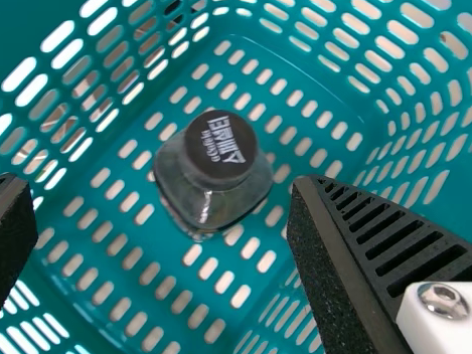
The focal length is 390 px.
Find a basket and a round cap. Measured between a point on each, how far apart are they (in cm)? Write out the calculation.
Basket: at (352, 34), depth ≈ 33.8 cm
Round cap: at (220, 141), depth ≈ 20.1 cm
Difference across the image ≈ 15.8 cm
Depth difference = 33.8 − 20.1 = 13.7 cm
Straight-line distance = √(difference across the image² + depth difference²) = √(15.8² + 13.7²) = 20.9 cm
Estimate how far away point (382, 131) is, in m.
0.362
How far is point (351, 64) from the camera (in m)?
0.360
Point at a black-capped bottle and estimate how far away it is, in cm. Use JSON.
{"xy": [213, 176], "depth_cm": 19.5}
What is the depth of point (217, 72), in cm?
40.6
